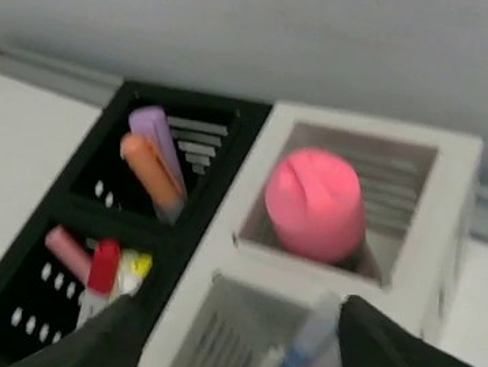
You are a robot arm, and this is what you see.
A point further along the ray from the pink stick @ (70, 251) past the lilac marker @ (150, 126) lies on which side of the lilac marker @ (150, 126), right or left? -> Right
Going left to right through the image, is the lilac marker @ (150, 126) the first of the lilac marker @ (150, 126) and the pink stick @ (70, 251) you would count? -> No
